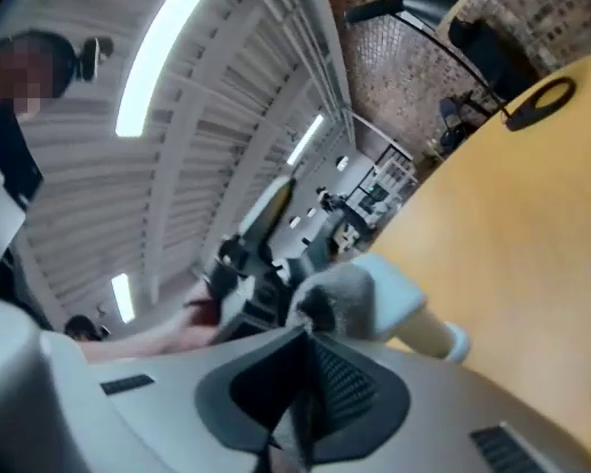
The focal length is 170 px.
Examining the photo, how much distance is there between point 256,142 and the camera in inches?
112.19

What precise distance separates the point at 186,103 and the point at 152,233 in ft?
5.947

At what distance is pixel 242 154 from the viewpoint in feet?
9.837

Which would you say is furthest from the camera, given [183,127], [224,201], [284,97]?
[224,201]

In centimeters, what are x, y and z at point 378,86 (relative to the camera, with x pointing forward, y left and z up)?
(208.3, -129.1, 244.3)

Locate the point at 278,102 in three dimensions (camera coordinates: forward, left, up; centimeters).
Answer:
(249.1, 31.8, 225.1)

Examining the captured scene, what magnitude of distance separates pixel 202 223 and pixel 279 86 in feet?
9.983

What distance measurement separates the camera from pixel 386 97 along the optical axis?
2236mm

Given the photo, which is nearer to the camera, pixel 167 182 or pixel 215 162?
pixel 167 182

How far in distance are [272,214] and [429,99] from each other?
2.843m

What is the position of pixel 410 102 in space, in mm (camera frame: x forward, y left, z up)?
(1878, -1679, 2035)

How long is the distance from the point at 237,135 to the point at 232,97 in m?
0.685

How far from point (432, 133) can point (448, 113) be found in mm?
960

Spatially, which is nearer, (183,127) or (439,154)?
(183,127)

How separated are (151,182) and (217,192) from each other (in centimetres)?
149.6

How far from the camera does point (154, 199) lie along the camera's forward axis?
1.919 metres

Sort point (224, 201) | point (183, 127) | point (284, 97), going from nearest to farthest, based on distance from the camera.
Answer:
point (183, 127) → point (284, 97) → point (224, 201)

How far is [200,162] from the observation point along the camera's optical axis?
2383 millimetres

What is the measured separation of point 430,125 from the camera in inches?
79.10

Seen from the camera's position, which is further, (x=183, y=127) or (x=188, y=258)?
(x=188, y=258)

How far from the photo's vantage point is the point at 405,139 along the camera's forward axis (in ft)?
10.534

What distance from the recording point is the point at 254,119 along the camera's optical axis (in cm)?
255.7

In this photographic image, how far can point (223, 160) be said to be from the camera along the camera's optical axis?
109.10 inches
